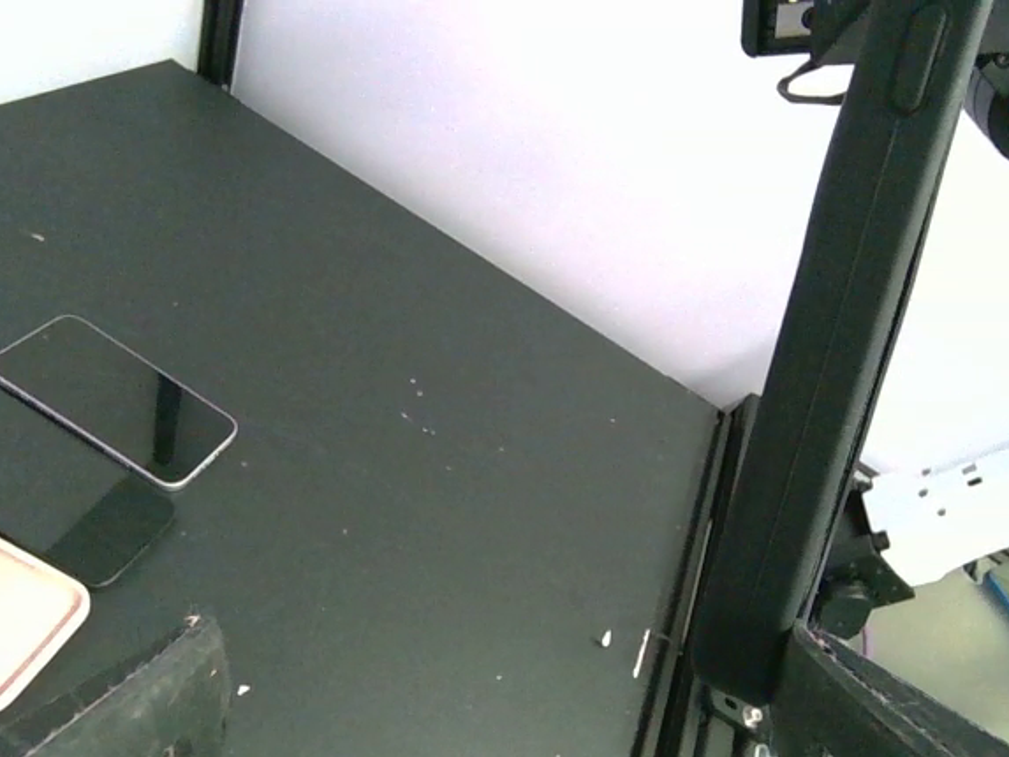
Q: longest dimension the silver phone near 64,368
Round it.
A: ~15 cm
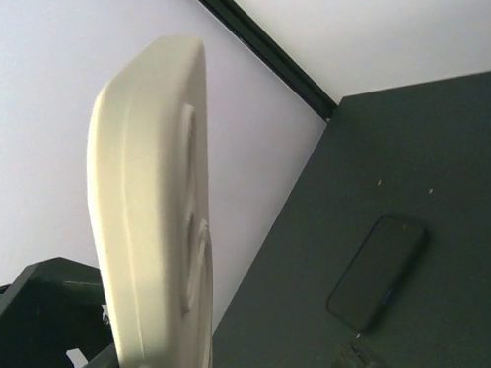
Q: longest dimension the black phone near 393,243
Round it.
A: ~15 cm
